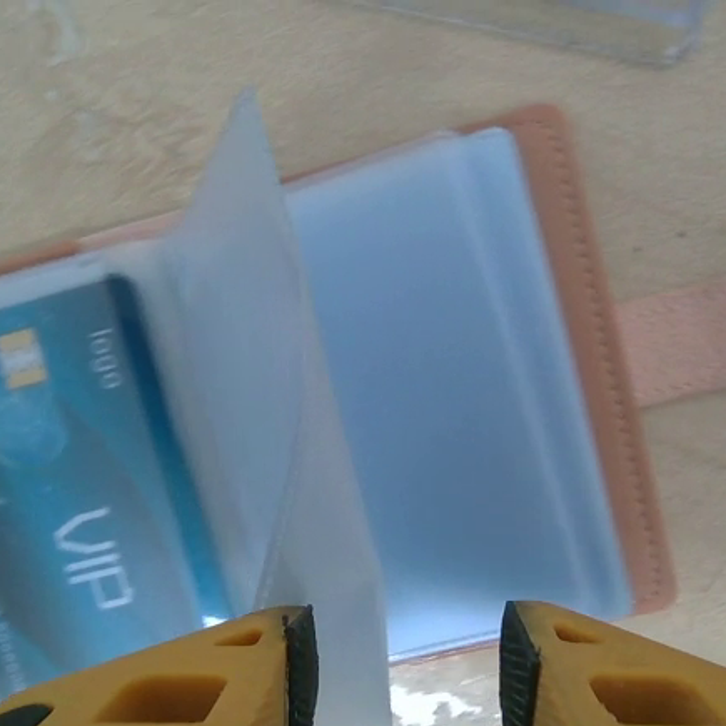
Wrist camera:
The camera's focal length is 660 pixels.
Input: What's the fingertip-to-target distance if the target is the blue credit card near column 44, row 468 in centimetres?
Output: around 8.8 centimetres
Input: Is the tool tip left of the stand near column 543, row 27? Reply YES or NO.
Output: YES
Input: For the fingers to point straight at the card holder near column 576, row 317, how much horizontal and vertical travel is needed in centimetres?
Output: 3.4 centimetres right, 2.6 centimetres up
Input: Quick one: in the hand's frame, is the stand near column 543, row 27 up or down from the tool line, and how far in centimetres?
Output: 8.0 centimetres up
